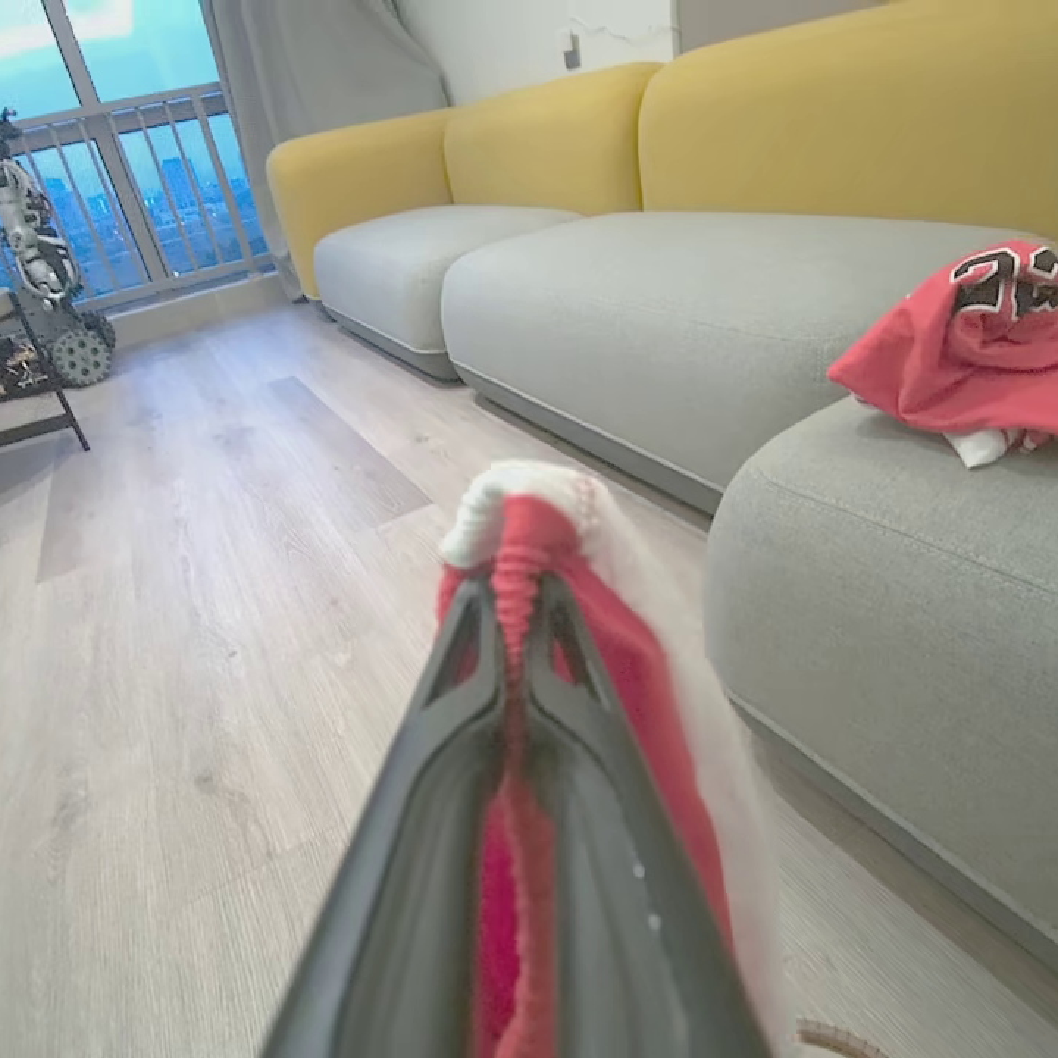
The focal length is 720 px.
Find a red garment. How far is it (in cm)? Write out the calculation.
Location: (985, 357)
Opposite edges: (994, 427), (1022, 241)
Size in the image = √((1022 − 994)² + (427 − 241)²) = 188 px
Real size ≈ 11.6 cm
Distance from the camera = focal length × real size / size in the image = 720 × 11.6 / 188 = 44.4 cm
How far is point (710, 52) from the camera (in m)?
1.592
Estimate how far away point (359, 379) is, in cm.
217.0
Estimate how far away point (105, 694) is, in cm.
104.1
